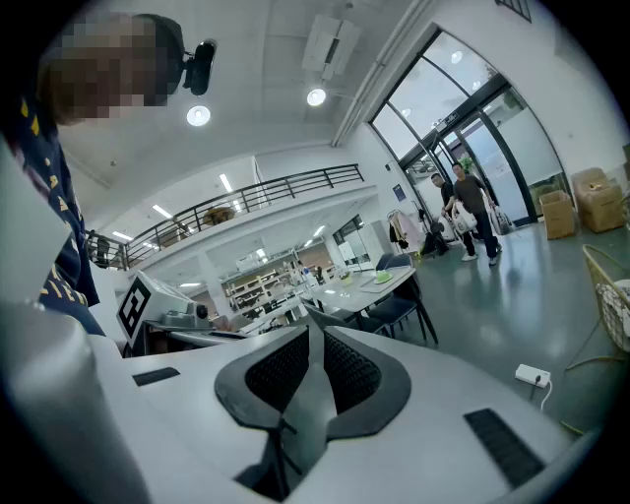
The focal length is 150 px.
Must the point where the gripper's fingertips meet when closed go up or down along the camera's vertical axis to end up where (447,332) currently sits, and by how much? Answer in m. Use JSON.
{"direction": "down", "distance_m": 0.652}

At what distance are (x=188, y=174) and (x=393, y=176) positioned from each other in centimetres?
588.8

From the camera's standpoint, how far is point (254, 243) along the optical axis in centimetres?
490.9

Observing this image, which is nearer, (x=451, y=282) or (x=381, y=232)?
(x=451, y=282)

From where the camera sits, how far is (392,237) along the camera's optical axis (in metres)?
4.109

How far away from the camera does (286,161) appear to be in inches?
162.80

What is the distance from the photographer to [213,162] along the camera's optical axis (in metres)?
3.292

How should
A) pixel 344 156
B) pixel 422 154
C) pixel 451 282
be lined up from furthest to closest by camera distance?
pixel 344 156 → pixel 422 154 → pixel 451 282

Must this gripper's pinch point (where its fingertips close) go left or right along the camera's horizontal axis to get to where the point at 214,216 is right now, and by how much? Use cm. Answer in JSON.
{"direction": "left", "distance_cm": 276.8}

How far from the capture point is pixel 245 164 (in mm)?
4687

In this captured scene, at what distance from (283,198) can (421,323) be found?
13.005 ft

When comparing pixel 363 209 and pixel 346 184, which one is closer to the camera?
pixel 346 184

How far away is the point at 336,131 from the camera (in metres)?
4.428

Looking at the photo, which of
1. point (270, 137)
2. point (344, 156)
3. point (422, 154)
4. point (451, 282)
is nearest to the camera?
point (451, 282)

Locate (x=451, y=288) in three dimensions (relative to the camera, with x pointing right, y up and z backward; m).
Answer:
(1.848, -0.449, -1.621)

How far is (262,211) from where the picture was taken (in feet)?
10.928

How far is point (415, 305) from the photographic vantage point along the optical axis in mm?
1059

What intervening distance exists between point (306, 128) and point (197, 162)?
143.02 inches

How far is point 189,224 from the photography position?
3287 millimetres

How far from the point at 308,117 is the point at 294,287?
5575mm

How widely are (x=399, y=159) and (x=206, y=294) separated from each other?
8804mm

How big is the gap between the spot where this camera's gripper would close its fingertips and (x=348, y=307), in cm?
90.0

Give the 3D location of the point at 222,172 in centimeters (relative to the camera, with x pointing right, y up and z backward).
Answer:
(-345.3, 307.4, -454.4)

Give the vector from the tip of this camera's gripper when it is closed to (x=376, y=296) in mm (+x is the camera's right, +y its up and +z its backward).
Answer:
(383, -203, -784)

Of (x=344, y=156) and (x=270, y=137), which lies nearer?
(x=270, y=137)

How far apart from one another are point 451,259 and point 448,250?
82.0cm

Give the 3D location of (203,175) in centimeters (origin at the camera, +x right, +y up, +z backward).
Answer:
(-403.3, 286.4, -417.0)
